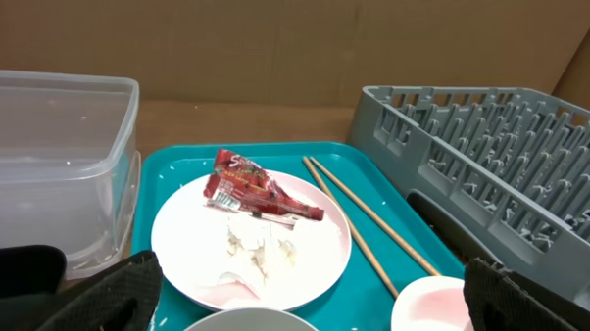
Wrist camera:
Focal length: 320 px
Input: Could you tell me how far to the left or right the plate near <188, 238> is from the fingers, in meters? A rough figure will do.
Output: Left: 0.11 m.
Input: Forward gap along the tool axis between gripper tips and the plate near <188, 238>, in meters? A rough figure will do.
Output: 0.16 m.
